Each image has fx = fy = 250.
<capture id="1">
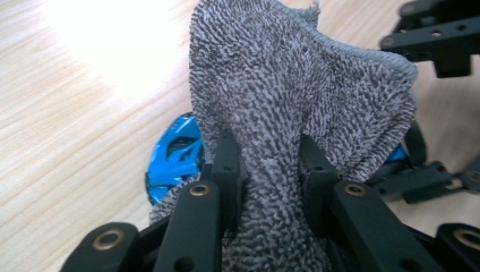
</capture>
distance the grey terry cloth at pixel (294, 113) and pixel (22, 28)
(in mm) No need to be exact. 269
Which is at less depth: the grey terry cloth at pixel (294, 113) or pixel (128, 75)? grey terry cloth at pixel (294, 113)
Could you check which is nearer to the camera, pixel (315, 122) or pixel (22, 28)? pixel (315, 122)
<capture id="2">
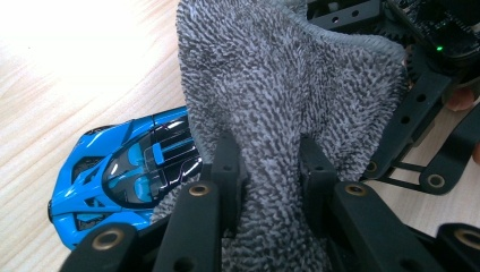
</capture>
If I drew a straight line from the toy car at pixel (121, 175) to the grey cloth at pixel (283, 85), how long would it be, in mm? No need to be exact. 91
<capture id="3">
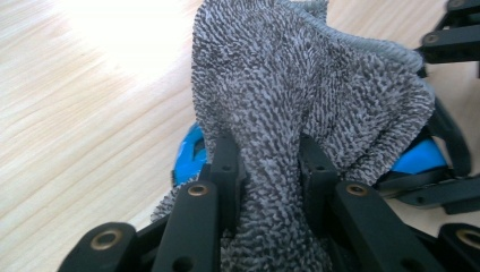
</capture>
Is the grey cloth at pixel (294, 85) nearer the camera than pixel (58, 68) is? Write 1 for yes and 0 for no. 1
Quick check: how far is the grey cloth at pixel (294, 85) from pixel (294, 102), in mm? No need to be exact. 7
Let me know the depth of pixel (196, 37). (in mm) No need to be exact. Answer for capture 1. 101
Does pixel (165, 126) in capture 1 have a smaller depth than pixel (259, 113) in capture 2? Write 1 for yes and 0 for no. 0
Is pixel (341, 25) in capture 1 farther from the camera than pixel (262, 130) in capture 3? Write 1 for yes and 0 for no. 1
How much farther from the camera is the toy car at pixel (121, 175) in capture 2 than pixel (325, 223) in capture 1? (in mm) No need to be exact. 47
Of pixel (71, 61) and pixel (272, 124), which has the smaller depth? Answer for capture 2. pixel (272, 124)
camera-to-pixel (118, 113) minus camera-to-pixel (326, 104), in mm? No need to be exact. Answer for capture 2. 77
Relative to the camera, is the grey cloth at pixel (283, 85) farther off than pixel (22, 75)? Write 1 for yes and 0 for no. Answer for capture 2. 0
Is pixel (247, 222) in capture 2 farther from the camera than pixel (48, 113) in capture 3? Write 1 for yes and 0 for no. 0
